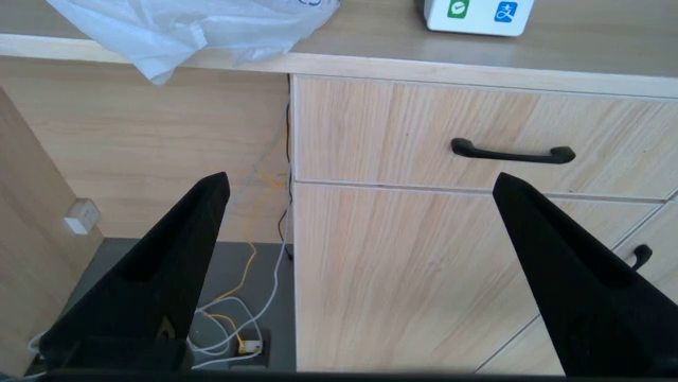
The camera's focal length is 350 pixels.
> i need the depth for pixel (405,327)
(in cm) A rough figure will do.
68 centimetres, roughly.
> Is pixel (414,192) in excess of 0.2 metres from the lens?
Yep
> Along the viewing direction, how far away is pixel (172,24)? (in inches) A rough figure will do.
10 inches.
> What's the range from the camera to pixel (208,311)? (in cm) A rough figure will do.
Looks like 110 centimetres.
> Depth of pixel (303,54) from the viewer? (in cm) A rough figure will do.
27 centimetres from the camera.
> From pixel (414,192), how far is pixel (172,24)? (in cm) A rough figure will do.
My estimate is 28 centimetres.
